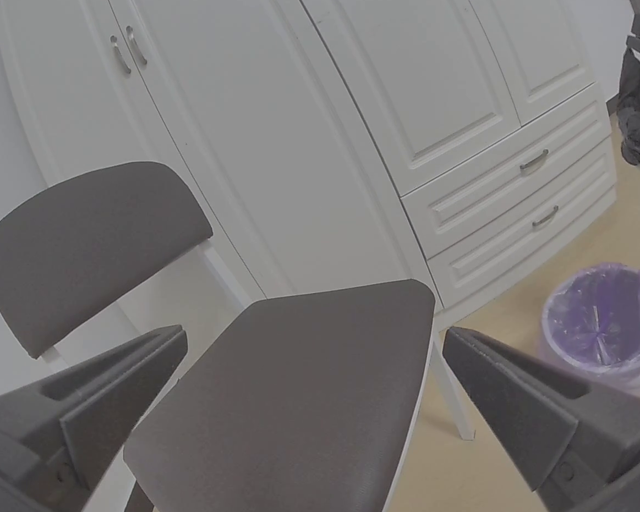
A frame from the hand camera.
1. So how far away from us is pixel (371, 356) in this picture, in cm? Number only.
31.3
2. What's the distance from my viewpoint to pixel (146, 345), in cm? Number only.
8.0
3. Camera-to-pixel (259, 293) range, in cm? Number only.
71.9
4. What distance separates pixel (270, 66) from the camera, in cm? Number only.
50.9
